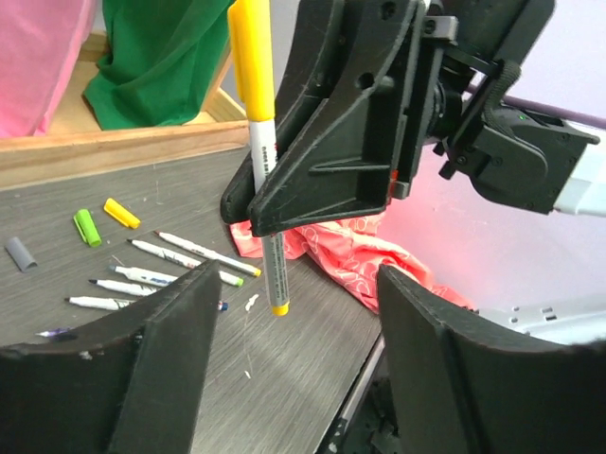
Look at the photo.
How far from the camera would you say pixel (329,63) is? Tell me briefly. Roughly 18.1 centimetres from the viewpoint.
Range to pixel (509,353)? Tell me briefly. Roughly 6.0 centimetres.
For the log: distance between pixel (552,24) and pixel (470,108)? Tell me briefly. Estimated: 40.8 centimetres.
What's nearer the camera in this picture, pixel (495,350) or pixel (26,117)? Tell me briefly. Pixel (495,350), it seems.
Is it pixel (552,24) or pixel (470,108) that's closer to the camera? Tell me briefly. That's pixel (470,108).
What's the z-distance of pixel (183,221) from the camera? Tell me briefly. Somewhere near 46.0 centimetres.
